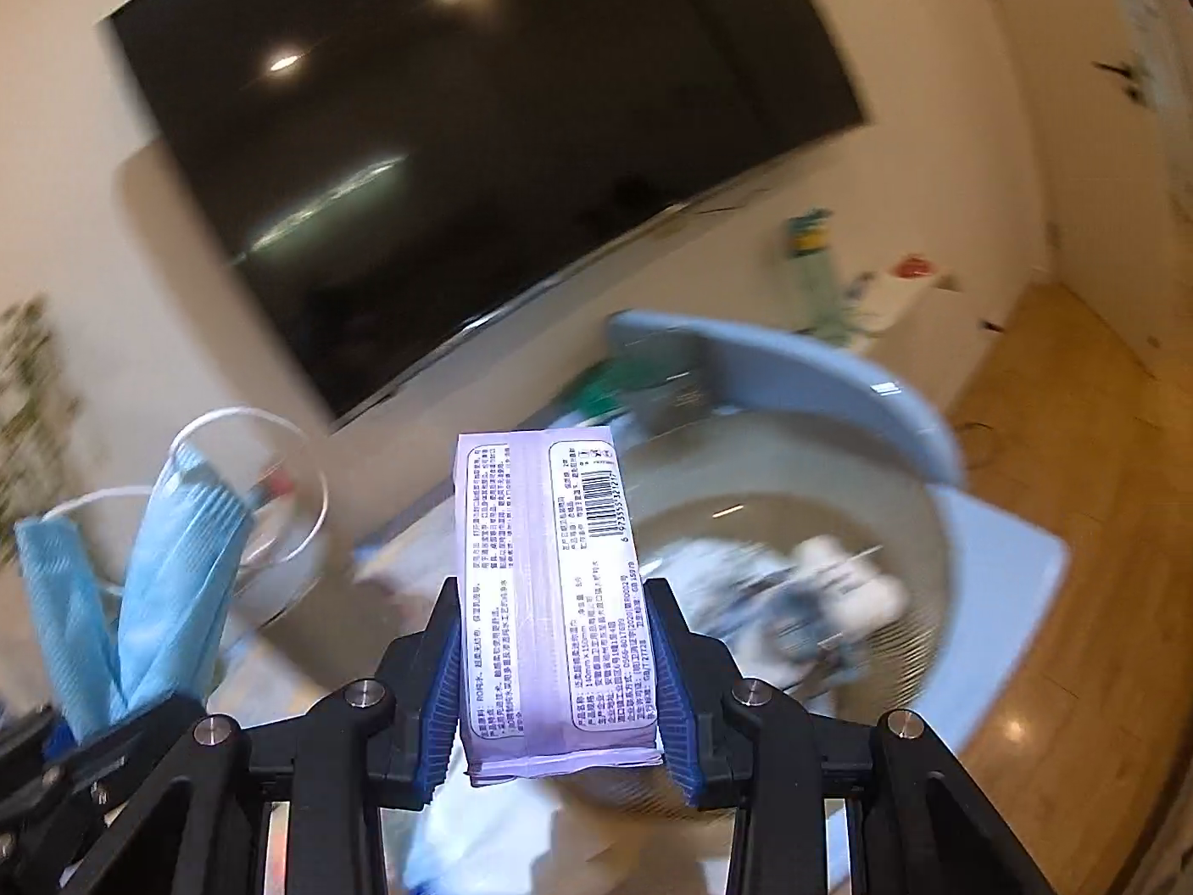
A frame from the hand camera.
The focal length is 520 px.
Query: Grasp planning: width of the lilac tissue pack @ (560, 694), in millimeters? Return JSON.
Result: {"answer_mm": 37}
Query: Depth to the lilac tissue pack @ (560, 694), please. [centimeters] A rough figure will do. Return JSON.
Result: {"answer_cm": 9}
